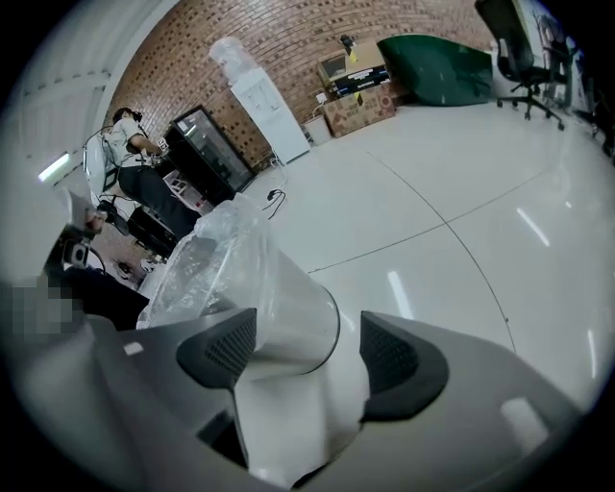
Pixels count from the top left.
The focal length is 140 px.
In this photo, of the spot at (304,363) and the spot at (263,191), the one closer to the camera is the spot at (304,363).
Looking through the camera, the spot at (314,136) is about 3.9 ft away.
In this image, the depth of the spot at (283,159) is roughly 4.1 ft.
